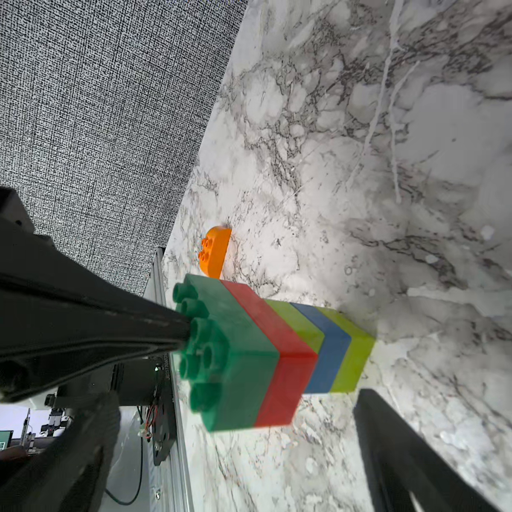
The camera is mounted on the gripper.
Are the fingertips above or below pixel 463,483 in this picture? above
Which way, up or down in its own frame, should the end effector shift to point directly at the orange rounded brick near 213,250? down
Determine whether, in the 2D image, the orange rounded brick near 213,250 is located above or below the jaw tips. above
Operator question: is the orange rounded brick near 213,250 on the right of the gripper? no
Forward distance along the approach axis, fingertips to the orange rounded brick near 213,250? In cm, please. 24.8
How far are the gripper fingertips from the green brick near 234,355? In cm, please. 1.7
